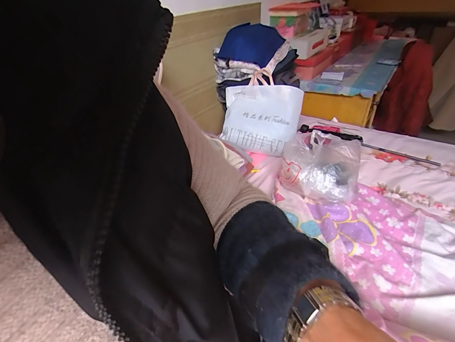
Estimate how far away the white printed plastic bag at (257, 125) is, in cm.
101.0
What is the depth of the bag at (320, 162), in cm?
76.0
